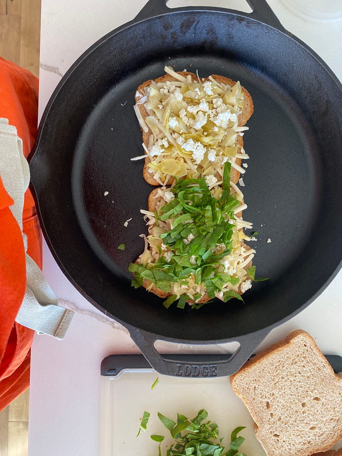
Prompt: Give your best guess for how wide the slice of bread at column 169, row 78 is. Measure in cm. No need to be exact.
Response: 11 cm

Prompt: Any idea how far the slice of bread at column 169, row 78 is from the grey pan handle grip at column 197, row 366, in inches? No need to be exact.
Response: 11 in

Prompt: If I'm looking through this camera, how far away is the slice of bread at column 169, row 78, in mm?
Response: 524 mm

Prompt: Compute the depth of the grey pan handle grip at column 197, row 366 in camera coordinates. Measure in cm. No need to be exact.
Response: 48 cm

